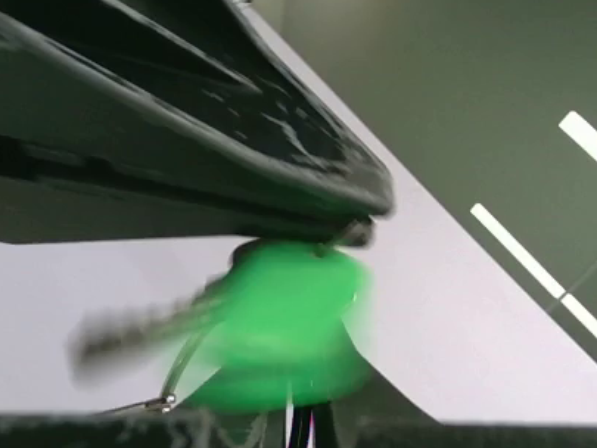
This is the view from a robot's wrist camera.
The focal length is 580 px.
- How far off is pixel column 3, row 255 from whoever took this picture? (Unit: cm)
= 75.7
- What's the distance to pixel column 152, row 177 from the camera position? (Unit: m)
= 0.102
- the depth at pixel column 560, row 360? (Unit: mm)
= 784
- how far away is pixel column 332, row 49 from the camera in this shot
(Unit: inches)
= 55.3
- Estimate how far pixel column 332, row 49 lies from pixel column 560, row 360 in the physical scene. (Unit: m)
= 0.916
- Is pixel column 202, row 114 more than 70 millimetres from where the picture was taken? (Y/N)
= Y
